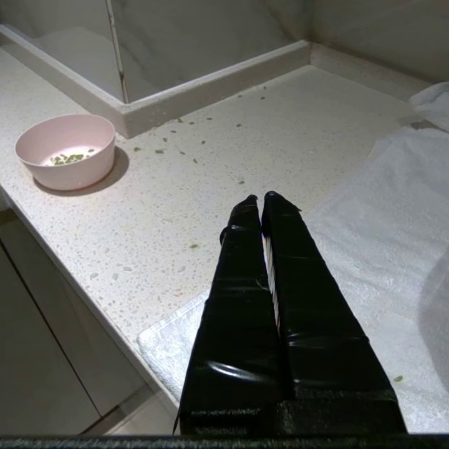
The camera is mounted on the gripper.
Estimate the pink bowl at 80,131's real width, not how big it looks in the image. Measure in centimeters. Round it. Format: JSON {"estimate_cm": 12}
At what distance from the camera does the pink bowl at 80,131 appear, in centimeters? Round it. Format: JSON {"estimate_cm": 56}
